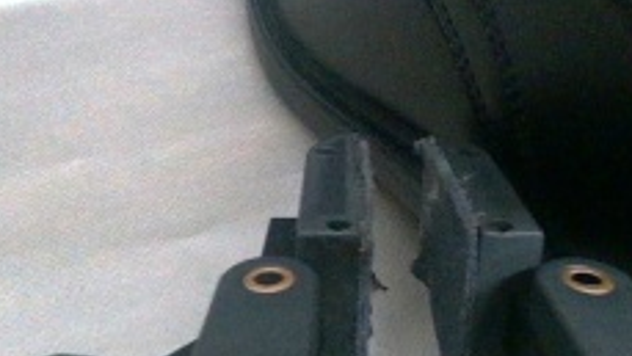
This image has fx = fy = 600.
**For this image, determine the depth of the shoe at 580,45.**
About 78 mm.

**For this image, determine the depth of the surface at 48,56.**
About 177 mm.

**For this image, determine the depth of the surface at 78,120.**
About 161 mm.

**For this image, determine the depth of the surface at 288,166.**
About 151 mm.

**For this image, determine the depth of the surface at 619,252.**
About 87 mm.

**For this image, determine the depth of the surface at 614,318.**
About 63 mm.

